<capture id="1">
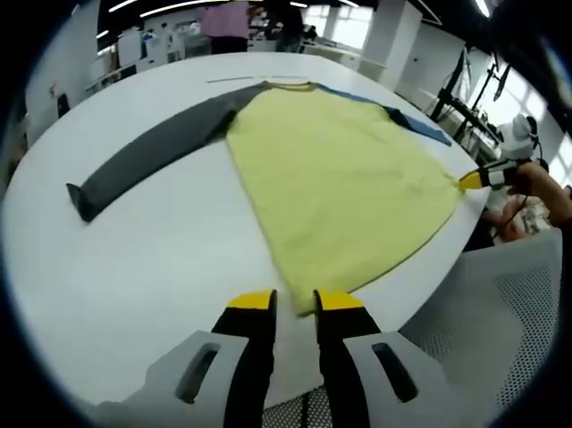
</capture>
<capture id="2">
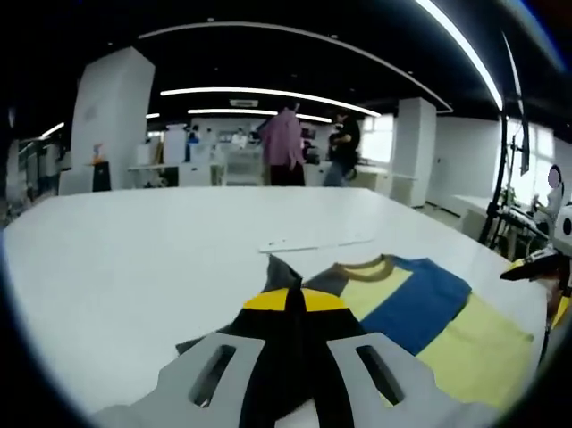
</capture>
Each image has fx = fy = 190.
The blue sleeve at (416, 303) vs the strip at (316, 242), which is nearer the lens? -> the blue sleeve
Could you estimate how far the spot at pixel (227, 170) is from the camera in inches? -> 83.4 inches
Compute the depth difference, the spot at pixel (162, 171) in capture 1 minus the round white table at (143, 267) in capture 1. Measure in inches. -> 2.3 inches
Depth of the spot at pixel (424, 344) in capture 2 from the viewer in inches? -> 6.1 inches
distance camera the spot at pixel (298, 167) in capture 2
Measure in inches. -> 80.8 inches
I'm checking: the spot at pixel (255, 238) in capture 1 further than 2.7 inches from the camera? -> yes
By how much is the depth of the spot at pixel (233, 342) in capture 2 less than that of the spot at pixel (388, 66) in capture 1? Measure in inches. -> 108.9 inches
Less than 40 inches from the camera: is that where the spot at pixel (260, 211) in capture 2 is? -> yes
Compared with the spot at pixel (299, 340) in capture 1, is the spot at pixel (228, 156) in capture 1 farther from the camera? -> yes
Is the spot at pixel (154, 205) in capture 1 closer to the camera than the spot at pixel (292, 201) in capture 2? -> yes
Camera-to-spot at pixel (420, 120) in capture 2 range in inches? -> 128.0 inches
